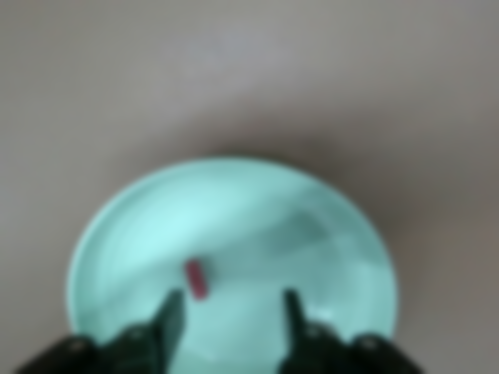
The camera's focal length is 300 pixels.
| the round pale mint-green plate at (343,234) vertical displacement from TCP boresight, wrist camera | 3.5 centimeters up |
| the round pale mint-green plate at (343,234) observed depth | 17.9 centimeters |
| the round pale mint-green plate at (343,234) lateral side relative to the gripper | right |
